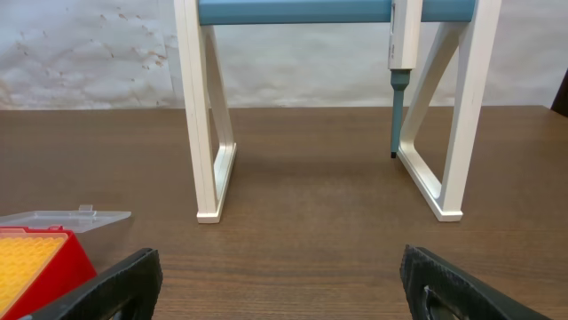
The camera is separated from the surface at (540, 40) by 56.3 centimeters.
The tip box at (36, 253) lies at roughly 24.5 centimeters from the camera.
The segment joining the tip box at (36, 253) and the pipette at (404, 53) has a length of 36.1 centimeters.
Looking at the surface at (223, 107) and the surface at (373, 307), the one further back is the surface at (223, 107).
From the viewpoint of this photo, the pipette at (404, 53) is 25.6 centimeters away.
